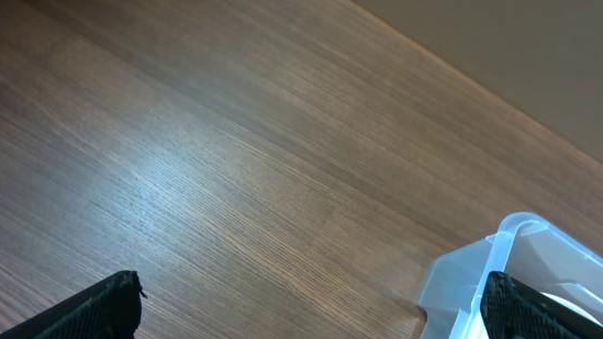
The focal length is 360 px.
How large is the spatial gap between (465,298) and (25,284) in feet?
1.251

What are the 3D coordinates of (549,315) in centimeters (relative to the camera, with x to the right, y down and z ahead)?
(4.9, 2.9, 6.8)

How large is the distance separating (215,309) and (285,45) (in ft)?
1.060

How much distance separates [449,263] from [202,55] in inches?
14.49

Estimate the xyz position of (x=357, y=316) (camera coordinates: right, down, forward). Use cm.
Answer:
(5.7, 15.0, 36.3)

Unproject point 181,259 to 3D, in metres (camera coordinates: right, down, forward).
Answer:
(-0.117, 0.088, 0.355)

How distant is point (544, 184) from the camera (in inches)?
17.90

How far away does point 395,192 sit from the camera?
0.417 meters

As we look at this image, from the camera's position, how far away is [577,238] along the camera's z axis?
1.431 feet

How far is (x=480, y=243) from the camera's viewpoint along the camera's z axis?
318 millimetres

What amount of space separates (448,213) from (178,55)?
375 mm

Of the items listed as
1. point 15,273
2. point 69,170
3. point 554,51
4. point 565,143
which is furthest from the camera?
point 565,143

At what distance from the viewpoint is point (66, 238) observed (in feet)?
1.130

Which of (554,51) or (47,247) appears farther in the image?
(554,51)

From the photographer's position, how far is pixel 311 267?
0.373 meters

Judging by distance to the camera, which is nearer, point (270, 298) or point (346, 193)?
point (270, 298)

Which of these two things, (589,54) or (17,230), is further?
(589,54)

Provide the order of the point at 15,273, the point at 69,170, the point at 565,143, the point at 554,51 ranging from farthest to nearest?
the point at 565,143 > the point at 554,51 > the point at 69,170 > the point at 15,273

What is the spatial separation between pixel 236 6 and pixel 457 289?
16.69 inches

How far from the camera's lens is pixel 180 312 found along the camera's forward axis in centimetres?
33.9

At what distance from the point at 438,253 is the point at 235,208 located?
23.2cm

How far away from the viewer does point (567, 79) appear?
0.418 metres

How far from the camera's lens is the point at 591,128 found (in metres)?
0.452
